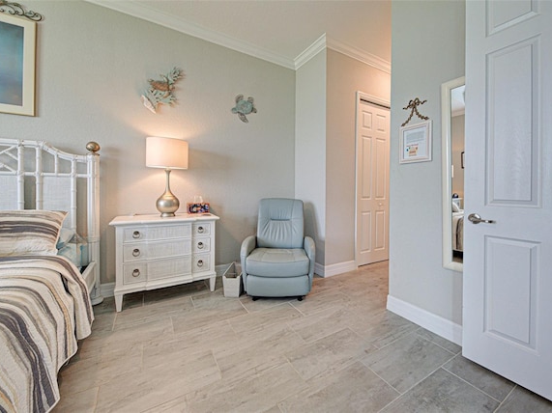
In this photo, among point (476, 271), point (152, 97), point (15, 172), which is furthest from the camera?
point (152, 97)

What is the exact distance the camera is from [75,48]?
215 centimetres

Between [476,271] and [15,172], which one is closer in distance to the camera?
[476,271]

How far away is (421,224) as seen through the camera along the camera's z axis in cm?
174

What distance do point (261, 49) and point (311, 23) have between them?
716 millimetres

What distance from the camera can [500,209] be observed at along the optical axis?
1.19m

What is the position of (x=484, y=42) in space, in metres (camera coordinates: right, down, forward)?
(1.18, -0.93, 1.23)

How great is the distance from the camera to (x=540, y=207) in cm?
105

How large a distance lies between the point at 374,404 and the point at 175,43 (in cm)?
343

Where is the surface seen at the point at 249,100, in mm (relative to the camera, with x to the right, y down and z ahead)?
(-317, -1334, 2899)

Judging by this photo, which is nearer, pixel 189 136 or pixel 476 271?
pixel 476 271

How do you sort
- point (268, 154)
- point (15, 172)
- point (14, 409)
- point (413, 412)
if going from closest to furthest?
point (14, 409) → point (413, 412) → point (15, 172) → point (268, 154)

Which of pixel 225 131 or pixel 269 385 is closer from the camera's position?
pixel 269 385

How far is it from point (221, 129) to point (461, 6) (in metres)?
2.33

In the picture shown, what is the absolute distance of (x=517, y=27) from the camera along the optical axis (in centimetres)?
112

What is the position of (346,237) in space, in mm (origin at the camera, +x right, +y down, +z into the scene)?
(930, 408, 2934)

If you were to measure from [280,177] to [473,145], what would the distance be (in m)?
2.16

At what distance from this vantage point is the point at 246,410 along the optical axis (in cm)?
109

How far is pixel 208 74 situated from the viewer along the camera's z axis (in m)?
2.66

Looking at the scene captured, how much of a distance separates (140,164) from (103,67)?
3.07 ft

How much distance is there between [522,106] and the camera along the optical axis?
110 cm

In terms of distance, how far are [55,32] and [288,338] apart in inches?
126

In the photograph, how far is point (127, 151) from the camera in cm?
235
